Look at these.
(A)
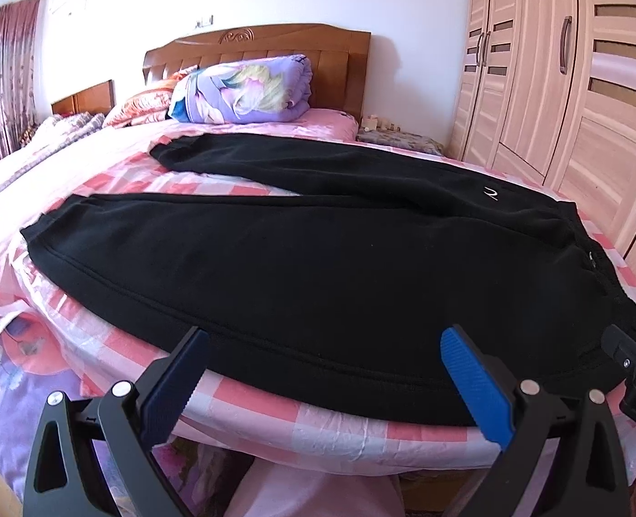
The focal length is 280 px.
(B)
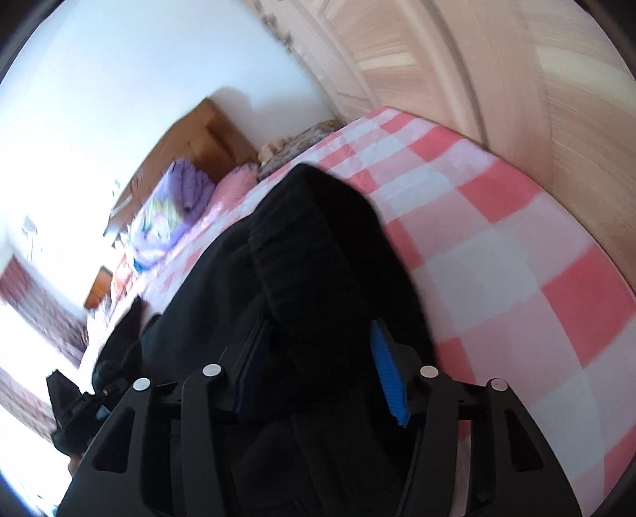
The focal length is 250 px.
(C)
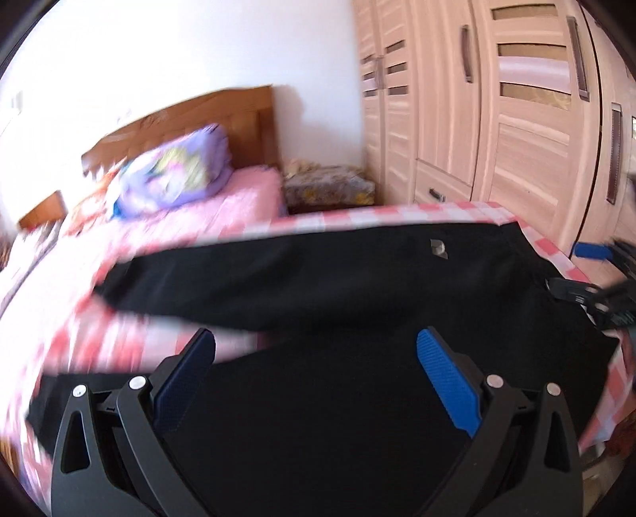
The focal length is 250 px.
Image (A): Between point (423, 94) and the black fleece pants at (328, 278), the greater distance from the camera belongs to point (423, 94).
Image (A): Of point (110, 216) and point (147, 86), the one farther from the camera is point (147, 86).
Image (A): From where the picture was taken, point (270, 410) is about 159 mm away.
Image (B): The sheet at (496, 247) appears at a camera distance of 130 mm.
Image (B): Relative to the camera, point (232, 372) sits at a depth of 76 mm.
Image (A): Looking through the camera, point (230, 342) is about 189 mm away.
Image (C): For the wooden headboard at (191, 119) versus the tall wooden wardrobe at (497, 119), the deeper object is the wooden headboard.
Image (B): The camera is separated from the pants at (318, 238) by 124 mm.
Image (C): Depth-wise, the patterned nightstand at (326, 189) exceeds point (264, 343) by 1155 mm.
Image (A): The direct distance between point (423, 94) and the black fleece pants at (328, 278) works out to 1793 mm.
